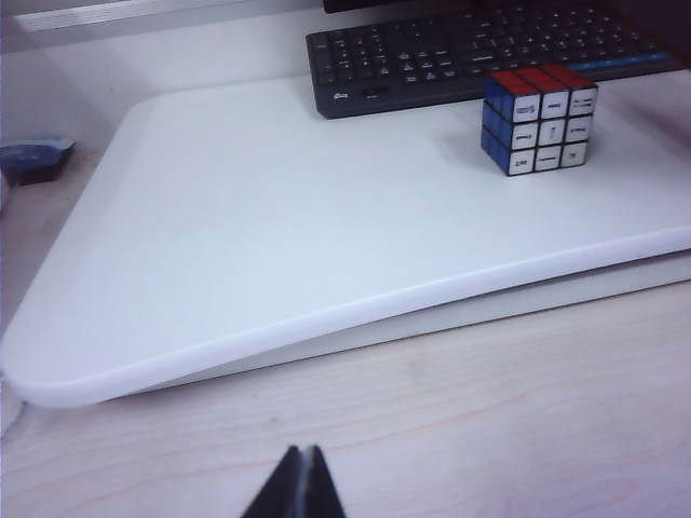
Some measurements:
To close up the packing gap between the gripper and the cube @ <538, 121>, which direction should the cube @ <538, 121> be pushed, as seen from the camera, left or right? -> left
Would the centre of the photo get closer to the cube @ <538, 121> if the cube @ <538, 121> were nudged slightly leftward? -> yes
